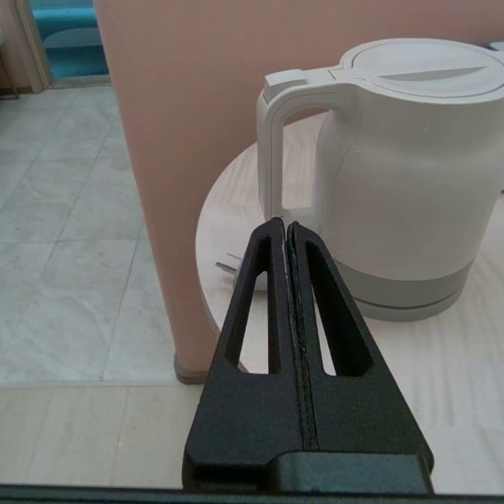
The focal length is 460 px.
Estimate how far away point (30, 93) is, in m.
2.70
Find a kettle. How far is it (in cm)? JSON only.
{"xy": [416, 95], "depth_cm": 28.6}
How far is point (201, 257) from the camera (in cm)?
44.7
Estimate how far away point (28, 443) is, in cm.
112.4
